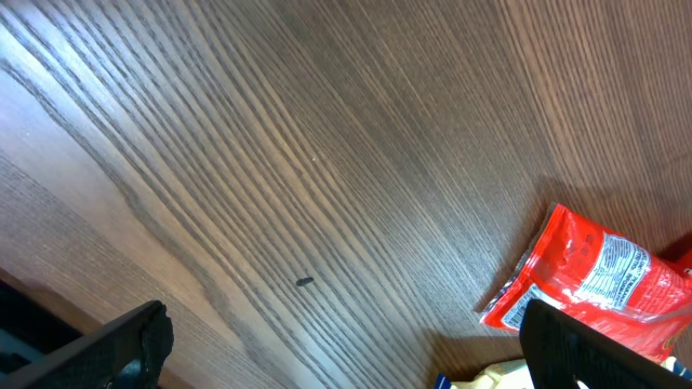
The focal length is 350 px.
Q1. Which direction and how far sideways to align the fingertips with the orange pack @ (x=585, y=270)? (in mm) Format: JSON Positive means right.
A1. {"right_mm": 164}

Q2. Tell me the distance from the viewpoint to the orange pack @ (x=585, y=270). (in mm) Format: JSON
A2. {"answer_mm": 239}

